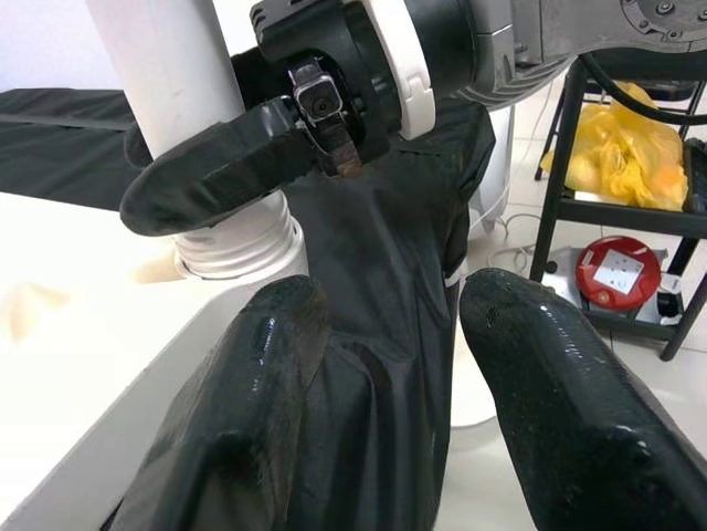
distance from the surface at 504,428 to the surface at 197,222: 10.6 centimetres
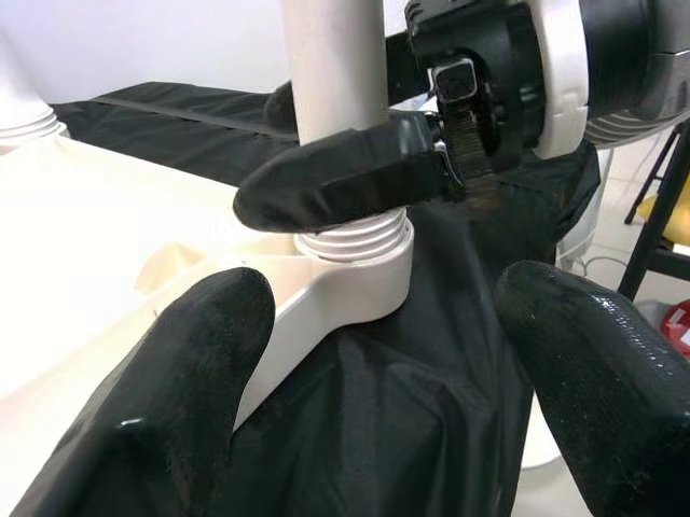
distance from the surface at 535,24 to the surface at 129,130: 36.7 centimetres
